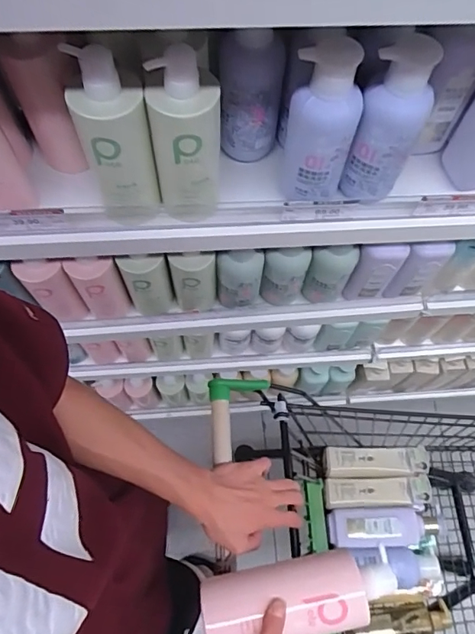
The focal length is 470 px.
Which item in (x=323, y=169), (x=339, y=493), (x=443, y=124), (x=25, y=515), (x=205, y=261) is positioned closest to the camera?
(x=25, y=515)

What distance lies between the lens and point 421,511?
0.990 m

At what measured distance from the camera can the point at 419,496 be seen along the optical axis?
0.991 meters

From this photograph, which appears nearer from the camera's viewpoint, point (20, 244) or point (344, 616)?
point (344, 616)

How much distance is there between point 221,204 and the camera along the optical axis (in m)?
0.607

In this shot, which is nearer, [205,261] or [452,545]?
[205,261]

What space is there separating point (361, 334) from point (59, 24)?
3.084 ft

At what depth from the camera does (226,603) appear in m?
0.516

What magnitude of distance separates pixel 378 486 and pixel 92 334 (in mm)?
685

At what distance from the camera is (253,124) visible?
1.927ft

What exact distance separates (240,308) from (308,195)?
32.9 cm

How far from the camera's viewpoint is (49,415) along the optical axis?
0.412 metres

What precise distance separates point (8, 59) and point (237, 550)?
613 mm

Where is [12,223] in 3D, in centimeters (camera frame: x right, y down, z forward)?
(-28.4, -11.8, 58.9)

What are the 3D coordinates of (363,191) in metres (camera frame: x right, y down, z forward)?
(0.167, -0.166, 0.615)

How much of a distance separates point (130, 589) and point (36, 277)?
0.468 m

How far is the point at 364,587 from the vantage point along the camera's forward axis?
1.698ft

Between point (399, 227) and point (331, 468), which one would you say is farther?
point (331, 468)

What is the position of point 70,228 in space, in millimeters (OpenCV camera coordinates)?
(-216, -115, 603)

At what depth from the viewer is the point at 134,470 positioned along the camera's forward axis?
1.685 ft

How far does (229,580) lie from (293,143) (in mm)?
510

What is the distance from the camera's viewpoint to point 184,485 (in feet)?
1.779

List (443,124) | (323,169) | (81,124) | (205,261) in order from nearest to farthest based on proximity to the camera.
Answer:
(81,124) → (323,169) → (443,124) → (205,261)
